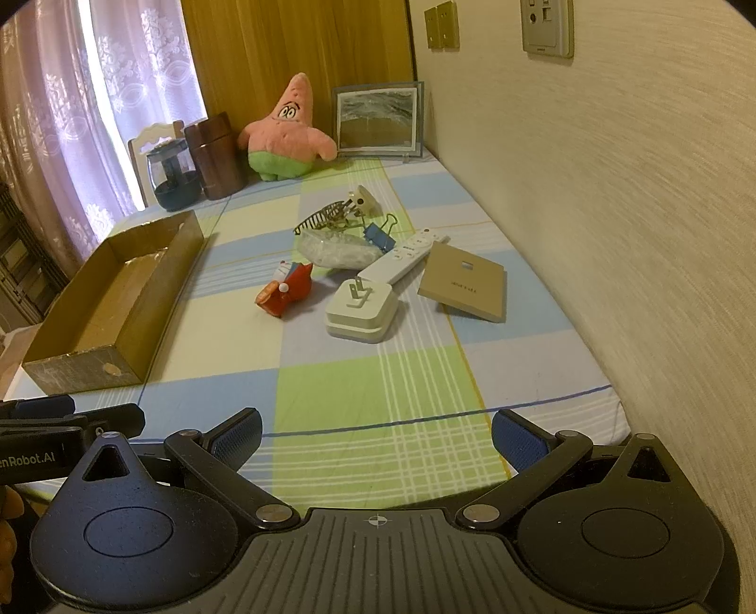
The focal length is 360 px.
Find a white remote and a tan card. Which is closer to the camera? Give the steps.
White remote: at (400, 260), depth ≈ 40.0 cm
Tan card: at (458, 278), depth ≈ 35.3 cm
Compare the depths: 35.3 < 40.0
Closer to the camera: tan card
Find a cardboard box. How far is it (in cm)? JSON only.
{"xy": [98, 337], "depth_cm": 40.7}
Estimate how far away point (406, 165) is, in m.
0.674
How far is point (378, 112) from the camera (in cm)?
66.1
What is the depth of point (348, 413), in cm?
28.4
